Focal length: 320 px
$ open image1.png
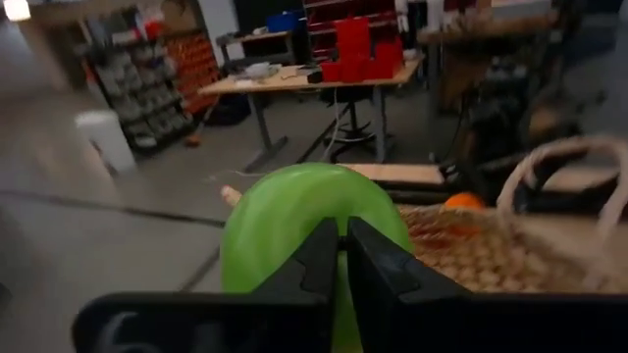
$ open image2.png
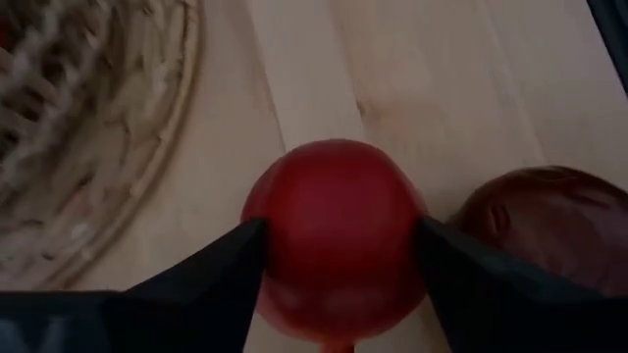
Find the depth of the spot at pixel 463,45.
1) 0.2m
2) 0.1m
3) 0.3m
1
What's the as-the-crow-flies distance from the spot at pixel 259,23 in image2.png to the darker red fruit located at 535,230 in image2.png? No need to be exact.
0.2m
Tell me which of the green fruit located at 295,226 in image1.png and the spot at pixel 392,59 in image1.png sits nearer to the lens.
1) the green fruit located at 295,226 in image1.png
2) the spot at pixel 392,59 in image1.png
1
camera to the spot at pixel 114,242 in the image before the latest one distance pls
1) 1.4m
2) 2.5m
2
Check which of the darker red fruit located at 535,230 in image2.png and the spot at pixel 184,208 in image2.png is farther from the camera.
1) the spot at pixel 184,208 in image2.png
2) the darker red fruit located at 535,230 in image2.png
1
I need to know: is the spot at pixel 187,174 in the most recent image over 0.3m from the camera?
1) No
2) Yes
1
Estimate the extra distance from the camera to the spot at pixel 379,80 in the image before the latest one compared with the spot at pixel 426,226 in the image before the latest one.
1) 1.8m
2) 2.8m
1
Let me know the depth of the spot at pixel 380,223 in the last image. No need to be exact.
0.1m
